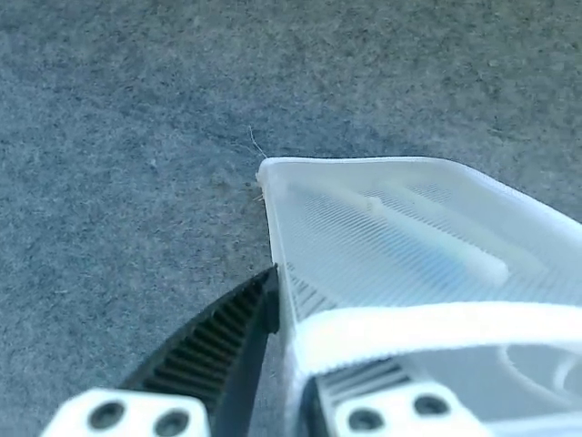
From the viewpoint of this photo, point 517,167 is 277mm away.
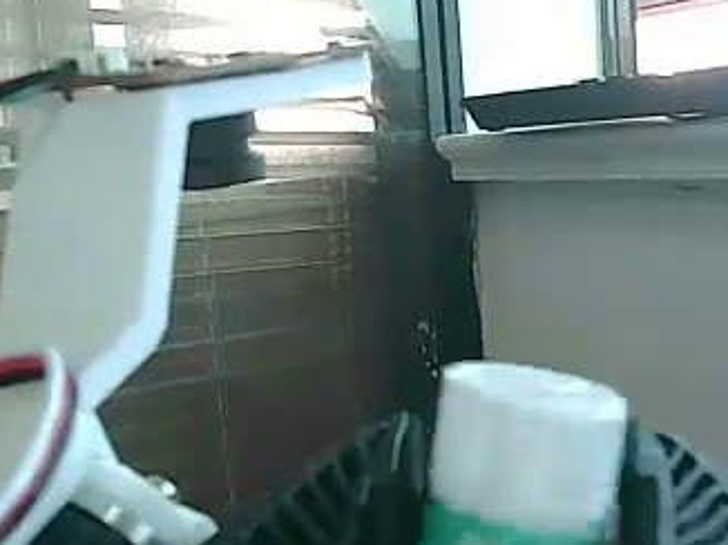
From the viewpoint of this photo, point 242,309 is 700mm away.
